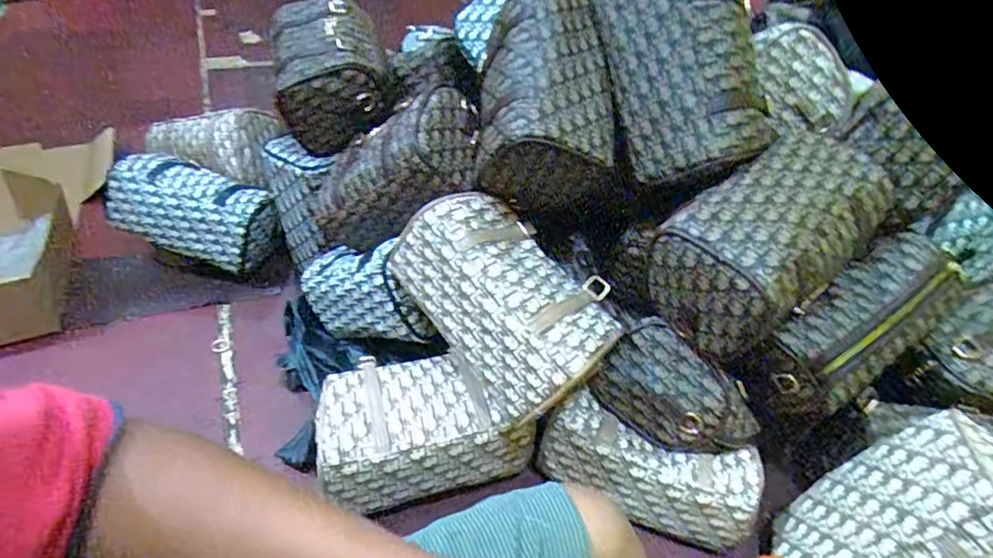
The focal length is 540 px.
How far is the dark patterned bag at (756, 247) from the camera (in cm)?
51.9
